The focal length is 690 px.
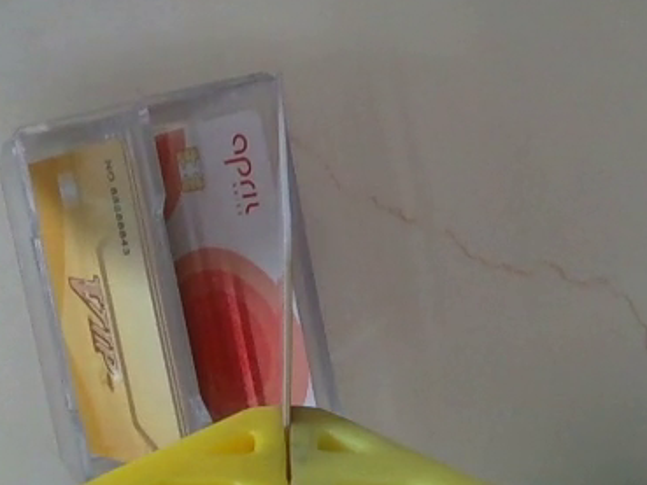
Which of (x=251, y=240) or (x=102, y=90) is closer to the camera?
(x=251, y=240)

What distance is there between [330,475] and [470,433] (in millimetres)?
179

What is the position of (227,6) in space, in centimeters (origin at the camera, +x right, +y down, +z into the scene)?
(-3.1, -7.6, 21.4)

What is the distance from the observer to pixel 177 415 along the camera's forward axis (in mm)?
175

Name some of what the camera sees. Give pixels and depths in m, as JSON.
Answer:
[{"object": "tray", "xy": [144, 116], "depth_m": 0.162}]

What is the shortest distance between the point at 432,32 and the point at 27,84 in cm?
13.1

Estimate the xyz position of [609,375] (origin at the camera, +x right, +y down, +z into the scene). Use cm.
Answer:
(9.8, 4.6, 24.7)

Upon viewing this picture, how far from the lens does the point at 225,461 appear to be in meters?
0.07

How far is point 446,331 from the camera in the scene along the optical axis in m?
0.24

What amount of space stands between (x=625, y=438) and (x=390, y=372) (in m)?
0.09

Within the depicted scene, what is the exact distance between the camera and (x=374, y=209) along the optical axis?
0.749 ft

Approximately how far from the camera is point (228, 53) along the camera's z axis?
0.22 metres

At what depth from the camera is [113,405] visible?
0.629 feet

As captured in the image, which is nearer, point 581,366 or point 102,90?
point 102,90

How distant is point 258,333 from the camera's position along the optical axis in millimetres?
174

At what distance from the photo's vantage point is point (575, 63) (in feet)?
0.77

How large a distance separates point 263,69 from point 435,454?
14.1 cm

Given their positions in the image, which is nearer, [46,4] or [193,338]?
[193,338]
